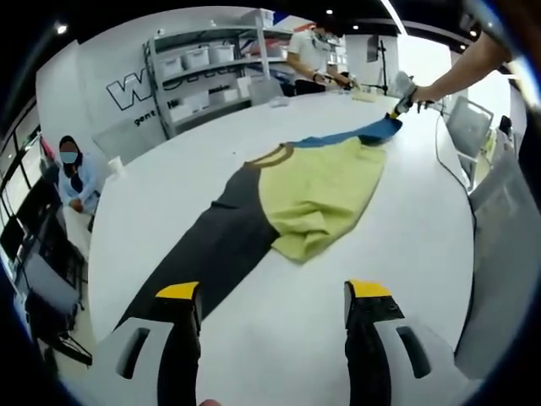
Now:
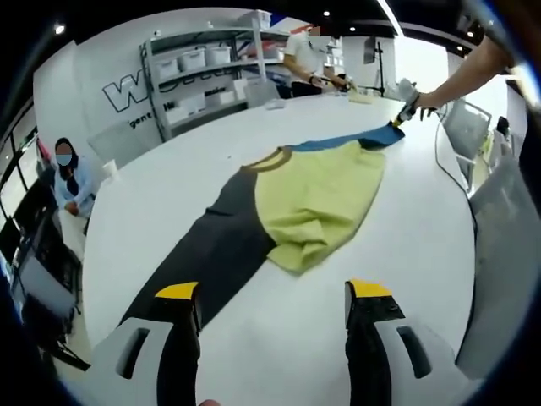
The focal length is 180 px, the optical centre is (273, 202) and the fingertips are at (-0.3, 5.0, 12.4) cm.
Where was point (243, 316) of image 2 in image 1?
[246, 311]
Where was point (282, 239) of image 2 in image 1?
[286, 230]
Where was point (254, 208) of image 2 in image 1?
[258, 201]
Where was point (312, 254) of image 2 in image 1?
[314, 243]
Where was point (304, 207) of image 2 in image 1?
[306, 199]
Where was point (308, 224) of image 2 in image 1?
[311, 215]
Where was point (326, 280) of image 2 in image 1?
[328, 269]
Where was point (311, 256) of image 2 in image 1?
[313, 245]
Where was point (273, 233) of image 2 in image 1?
[277, 224]
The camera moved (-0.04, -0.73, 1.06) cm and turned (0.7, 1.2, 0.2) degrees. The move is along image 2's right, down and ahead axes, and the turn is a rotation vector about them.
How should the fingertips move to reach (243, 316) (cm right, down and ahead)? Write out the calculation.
In image 1: (246, 311)
Lens distortion: too large to triangulate
Depth by eye ~ 15.7 cm
Right of the camera ~ -3.1 cm
Down from the camera ~ 11.8 cm
Offset = (right, down, depth) - fingertips = (-3.1, 11.8, 15.7) - (-0.3, 5.0, 12.4) = (-2.8, 6.8, 3.3) cm
If I closed now, would that point be between the fingertips? no
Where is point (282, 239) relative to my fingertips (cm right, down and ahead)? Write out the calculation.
In image 1: (286, 230)
Lens distortion: small
Without the rotation = (286, 230) rotated by (-0.7, -1.2, -0.2) degrees = (282, 232)
Disparity in y = 232 - 239 = -7 px, too small to triangulate
Depth by eye ~ 22.2 cm
Right of the camera = (x - centre x) * depth / focal length = (282 - 273) * 22.2 / 180 = 1.1 cm
Down from the camera = (y - centre y) * depth / focal length = (239 - 202) * 22.2 / 180 = 4.6 cm
Offset = (right, down, depth) - fingertips = (1.1, 4.6, 22.2) - (-0.3, 5.0, 12.4) = (1.4, -0.4, 9.8) cm
If I closed now, would that point be between the fingertips? no
